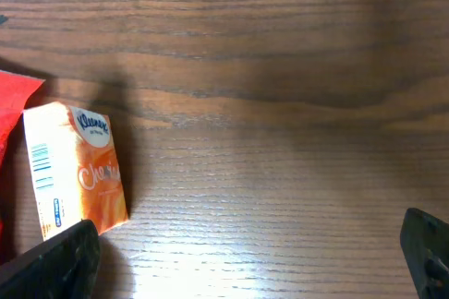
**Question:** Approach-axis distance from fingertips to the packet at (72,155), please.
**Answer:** about 6.3 centimetres

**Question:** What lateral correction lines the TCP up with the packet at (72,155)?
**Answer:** left: 8.9 centimetres

